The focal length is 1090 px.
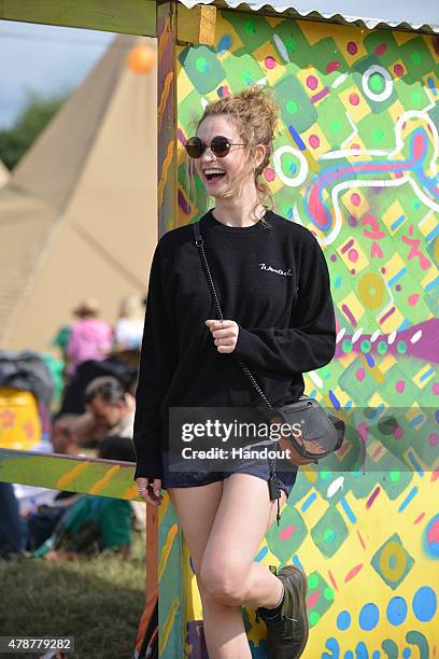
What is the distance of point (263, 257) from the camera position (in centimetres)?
324

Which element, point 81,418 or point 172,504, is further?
point 81,418

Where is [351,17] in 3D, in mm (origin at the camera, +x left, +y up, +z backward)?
(-463, 1095, -3844)

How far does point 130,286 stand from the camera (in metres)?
16.5

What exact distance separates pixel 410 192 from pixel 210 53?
922mm

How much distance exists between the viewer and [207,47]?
144 inches

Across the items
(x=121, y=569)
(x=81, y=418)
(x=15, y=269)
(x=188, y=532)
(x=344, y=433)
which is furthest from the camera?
(x=15, y=269)

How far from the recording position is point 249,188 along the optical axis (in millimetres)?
3346

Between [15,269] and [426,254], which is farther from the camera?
[15,269]

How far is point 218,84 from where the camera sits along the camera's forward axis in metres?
3.70

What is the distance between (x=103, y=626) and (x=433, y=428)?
182 cm

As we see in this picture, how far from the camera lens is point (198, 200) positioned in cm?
367

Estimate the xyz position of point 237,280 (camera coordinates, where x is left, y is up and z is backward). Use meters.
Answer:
(-0.05, 0.14, -3.21)

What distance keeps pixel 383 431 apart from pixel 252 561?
1.01 metres

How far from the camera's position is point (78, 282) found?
54.4ft

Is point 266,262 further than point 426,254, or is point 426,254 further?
point 426,254

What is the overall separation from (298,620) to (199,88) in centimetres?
178

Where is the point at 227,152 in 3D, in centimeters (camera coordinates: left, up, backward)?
(-2, 52, -324)

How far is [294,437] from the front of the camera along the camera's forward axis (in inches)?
128

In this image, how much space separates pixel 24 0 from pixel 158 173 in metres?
0.88

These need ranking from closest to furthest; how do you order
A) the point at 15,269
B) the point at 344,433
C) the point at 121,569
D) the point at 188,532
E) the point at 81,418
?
the point at 188,532 → the point at 344,433 → the point at 121,569 → the point at 81,418 → the point at 15,269

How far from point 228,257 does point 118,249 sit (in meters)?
13.3

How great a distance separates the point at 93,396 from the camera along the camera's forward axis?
23.7ft
